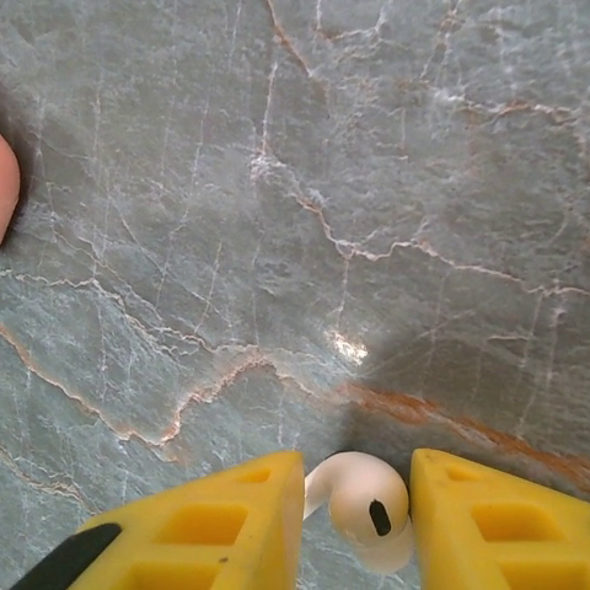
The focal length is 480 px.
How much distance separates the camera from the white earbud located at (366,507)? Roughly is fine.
around 0.09 metres

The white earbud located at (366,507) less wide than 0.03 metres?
yep

